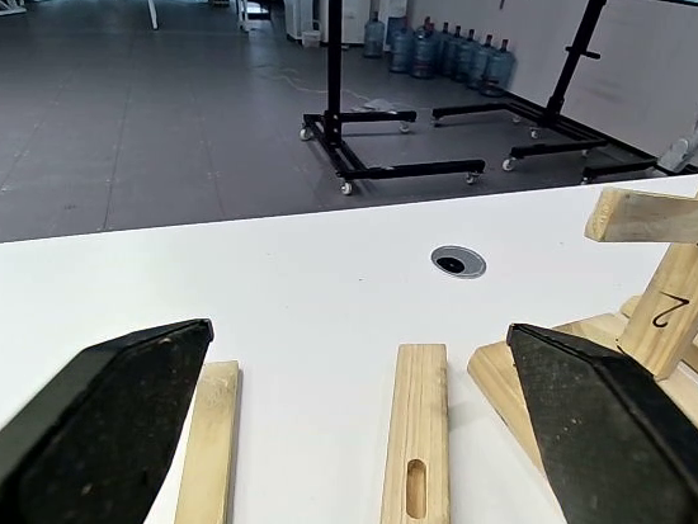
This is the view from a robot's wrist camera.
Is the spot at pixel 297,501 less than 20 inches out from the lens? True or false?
true

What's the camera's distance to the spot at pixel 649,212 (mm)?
188 millimeters

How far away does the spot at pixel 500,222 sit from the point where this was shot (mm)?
482 millimeters

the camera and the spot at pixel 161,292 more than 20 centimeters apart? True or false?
true

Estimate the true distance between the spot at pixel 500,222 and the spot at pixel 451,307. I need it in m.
0.188 meters

